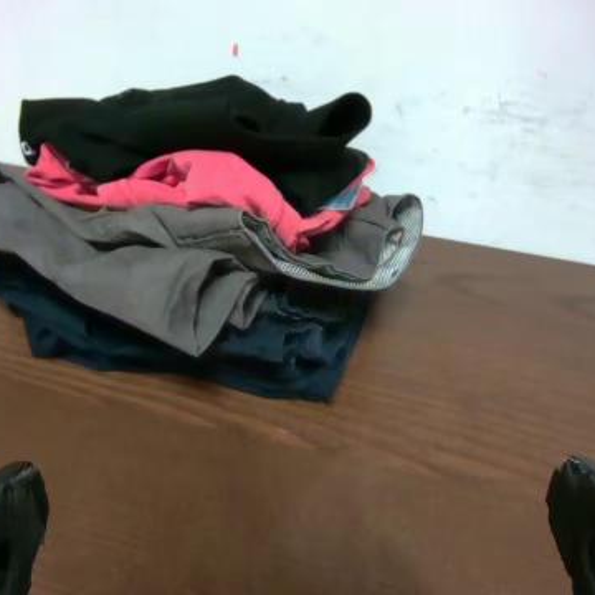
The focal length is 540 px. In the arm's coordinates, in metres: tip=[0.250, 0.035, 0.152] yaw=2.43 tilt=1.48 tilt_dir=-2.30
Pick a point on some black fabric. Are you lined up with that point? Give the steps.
Black fabric: pixel (200, 123)
Where the gripper would land, going straight down: below the picture
Gap right in the picture: about -0.057 m
Gap up in the picture: about 0.258 m
Picture right, in the arm's axes = (cos(yaw), sin(yaw)) = (cos(2.43), sin(2.43)) = (-0.757, 0.653)
Picture up, in the arm's axes = (-sin(yaw), cos(yaw)) = (-0.653, -0.757)
Move = gap right * picture right + gap up * picture up = -0.057 * (-0.757, 0.653) + 0.258 * (-0.653, -0.757) = (-0.125, -0.233) m
Goal = tip + move = (0.250, 0.035) + (-0.125, -0.233) = (0.125, -0.198) m
Distance to move = sqrt((-0.125)^2 + (-0.233)^2) = 0.264 m
Lined up (within 0.02 m)? 0.264 >= 0.02, so no
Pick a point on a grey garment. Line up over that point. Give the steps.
Grey garment: pixel (124, 248)
Where the gripper would land, going straight down: below the picture
Gap right in the picture: about -0.086 m
Gap up in the picture: about 0.198 m
Picture right, in the arm's axes = (cos(yaw), sin(yaw)) = (cos(2.43), sin(2.43)) = (-0.757, 0.653)
Picture up, in the arm's axes = (-sin(yaw), cos(yaw)) = (-0.653, -0.757)
Move = gap right * picture right + gap up * picture up = -0.086 * (-0.757, 0.653) + 0.198 * (-0.653, -0.757) = (-0.064, -0.206) m
Goal = tip + move = (0.250, 0.035) + (-0.064, -0.206) = (0.186, -0.171) m
Distance to move = sqrt((-0.064)^2 + (-0.206)^2) = 0.216 m
Lined up already (within 0.02 m)? 0.216 >= 0.02, so no
